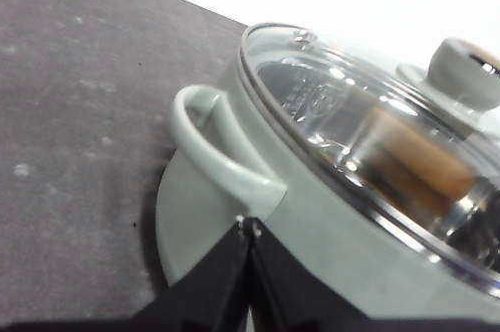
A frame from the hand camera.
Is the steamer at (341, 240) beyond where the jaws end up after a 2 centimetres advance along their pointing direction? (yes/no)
Yes.
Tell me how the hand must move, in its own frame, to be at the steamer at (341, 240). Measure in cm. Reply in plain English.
In the end effector's own frame, reaching the steamer at (341, 240) takes a move of 3.7 centimetres right, 2.8 centimetres down and 4.0 centimetres forward.
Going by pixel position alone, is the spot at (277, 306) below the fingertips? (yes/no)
Yes.
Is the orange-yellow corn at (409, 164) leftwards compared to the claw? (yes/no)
No.
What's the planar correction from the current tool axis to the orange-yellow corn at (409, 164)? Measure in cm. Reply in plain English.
In the tool frame, pointing the fingers straight at the orange-yellow corn at (409, 164) calls for a shift of 11.3 centimetres right and 5.5 centimetres down.
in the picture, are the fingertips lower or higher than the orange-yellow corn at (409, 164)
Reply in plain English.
In the picture, the fingertips appear lower than the orange-yellow corn at (409, 164).
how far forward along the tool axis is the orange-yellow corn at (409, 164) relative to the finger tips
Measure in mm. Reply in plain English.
In the pointing direction, the distance still to close between the jaws and the orange-yellow corn at (409, 164) is 178 millimetres.
